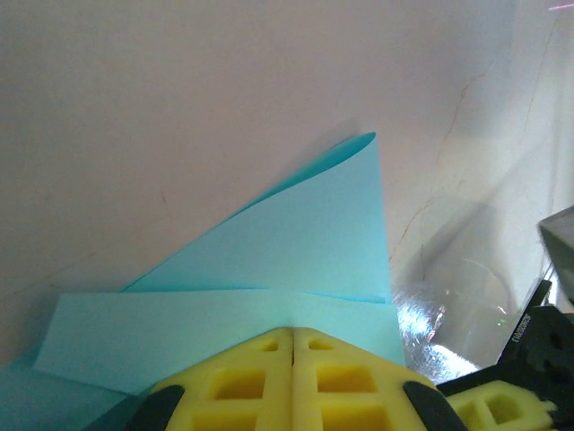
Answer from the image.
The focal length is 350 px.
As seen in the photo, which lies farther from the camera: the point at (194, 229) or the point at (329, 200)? point at (329, 200)
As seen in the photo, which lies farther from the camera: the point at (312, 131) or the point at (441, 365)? point at (441, 365)
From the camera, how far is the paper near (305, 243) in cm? 9.0
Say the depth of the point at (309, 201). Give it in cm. 8.8
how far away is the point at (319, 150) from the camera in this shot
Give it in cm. 8.7
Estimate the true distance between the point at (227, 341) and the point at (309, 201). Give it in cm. 3.8
